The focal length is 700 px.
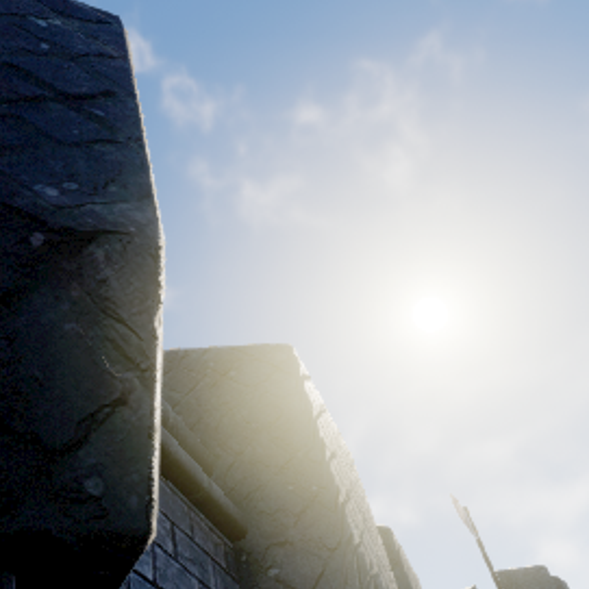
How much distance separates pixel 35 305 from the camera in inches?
53.5

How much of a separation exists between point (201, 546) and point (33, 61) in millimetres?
1793

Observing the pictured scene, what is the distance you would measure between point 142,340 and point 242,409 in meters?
2.11

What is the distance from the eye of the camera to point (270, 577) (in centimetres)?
287

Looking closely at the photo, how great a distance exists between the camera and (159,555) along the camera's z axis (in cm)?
222

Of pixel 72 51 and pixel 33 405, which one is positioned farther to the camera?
pixel 72 51

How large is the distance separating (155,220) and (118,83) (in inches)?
24.4

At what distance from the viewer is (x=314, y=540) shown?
9.58ft

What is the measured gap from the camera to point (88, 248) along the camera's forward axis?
57.8 inches

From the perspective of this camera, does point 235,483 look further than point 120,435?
Yes

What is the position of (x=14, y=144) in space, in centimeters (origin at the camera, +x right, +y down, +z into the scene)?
(-63, -33, 156)

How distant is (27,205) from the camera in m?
1.44

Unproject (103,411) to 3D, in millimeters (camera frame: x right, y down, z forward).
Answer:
(-372, 233, 1333)

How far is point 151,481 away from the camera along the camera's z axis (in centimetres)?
134

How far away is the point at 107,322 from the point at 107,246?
7.0 inches

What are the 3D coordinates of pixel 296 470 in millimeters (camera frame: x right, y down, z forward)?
(8, 823, 3165)

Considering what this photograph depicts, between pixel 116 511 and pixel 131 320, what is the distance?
39 cm

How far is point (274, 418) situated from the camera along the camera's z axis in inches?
134

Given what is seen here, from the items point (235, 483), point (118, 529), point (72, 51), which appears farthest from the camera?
point (235, 483)

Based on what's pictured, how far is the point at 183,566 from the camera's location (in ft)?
7.80

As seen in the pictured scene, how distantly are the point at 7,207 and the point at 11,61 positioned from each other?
60 centimetres

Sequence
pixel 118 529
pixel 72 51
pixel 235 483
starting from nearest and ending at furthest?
1. pixel 118 529
2. pixel 72 51
3. pixel 235 483
